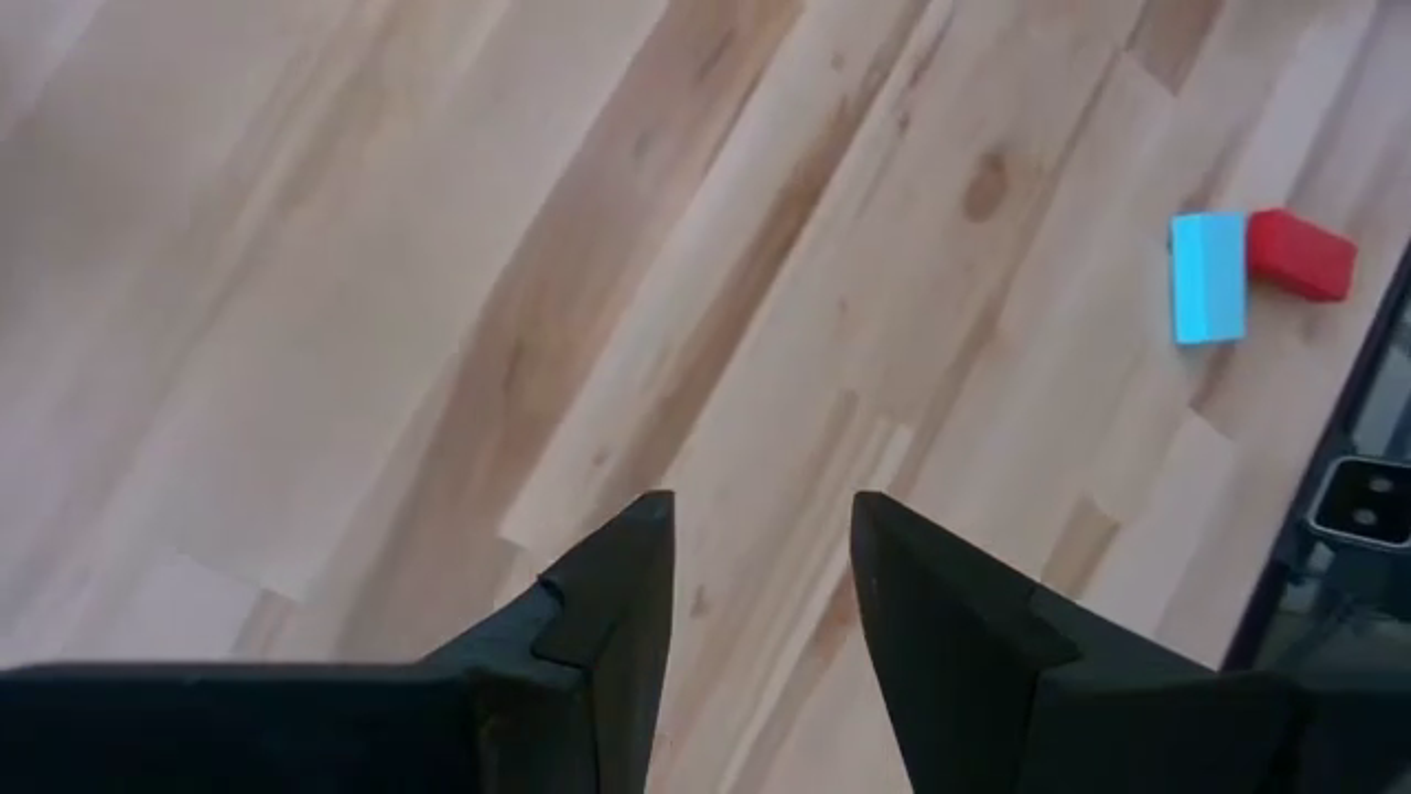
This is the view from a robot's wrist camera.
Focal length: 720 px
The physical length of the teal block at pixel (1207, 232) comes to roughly 0.059 meters.
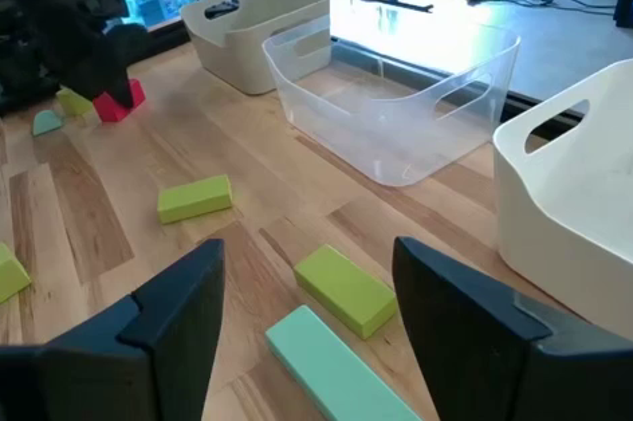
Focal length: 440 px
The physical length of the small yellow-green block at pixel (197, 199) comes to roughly 0.061 meters.
